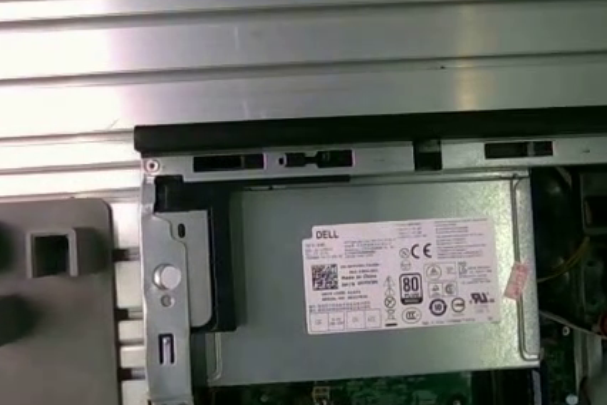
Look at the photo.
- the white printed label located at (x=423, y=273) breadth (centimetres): 4
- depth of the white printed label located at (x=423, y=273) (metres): 0.22
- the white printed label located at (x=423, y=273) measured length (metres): 0.08
